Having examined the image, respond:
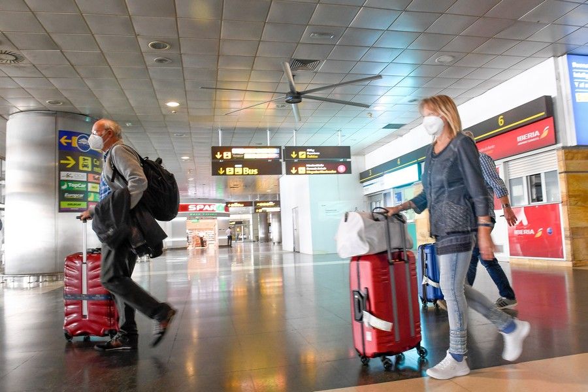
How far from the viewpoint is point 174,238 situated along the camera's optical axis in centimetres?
3419

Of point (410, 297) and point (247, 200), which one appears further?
point (247, 200)

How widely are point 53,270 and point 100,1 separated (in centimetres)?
653

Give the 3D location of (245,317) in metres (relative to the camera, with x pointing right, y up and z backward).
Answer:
(-0.49, -1.24, -4.25)

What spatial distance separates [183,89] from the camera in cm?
854

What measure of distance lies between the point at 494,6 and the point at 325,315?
494 cm

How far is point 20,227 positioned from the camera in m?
9.34

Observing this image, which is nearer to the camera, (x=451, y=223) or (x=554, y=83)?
(x=451, y=223)

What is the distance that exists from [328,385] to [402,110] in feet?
31.2

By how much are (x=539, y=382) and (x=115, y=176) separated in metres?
2.87

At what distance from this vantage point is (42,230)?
371 inches

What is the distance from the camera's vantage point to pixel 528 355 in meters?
2.58

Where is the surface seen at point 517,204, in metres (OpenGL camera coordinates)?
(4.96, -0.20, -9.21)

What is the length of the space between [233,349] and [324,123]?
9.23 m

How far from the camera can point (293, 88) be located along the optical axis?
7758 mm

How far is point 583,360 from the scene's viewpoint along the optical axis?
2408 millimetres

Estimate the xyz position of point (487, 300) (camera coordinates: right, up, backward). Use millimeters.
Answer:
(1138, -618, -2447)

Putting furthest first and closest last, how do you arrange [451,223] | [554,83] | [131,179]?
[554,83], [131,179], [451,223]

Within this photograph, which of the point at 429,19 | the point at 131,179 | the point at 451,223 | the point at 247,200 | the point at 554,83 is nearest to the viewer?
the point at 451,223

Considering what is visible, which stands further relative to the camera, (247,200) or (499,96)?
(247,200)

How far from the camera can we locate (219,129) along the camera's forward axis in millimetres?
11703

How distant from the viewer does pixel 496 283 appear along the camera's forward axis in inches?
159

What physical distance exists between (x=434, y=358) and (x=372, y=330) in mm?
510
